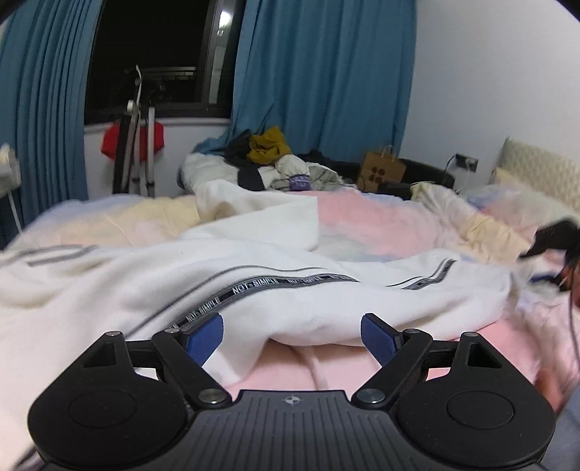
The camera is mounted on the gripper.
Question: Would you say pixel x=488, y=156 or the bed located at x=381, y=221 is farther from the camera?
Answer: pixel x=488, y=156

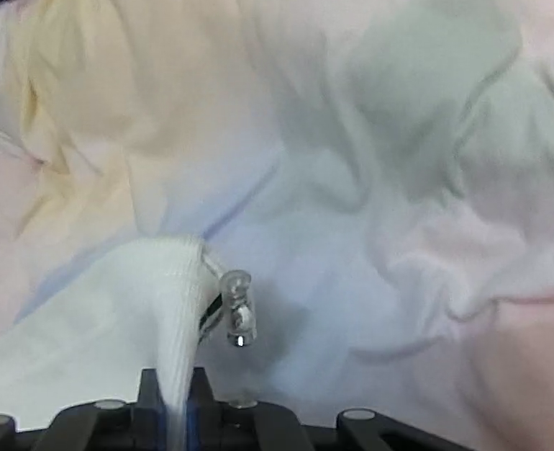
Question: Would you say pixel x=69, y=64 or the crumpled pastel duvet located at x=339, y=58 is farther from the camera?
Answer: pixel x=69, y=64

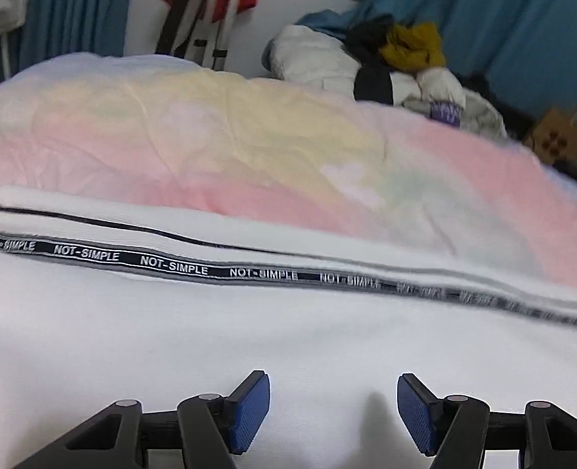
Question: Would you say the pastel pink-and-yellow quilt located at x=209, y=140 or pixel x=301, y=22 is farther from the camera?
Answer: pixel x=301, y=22

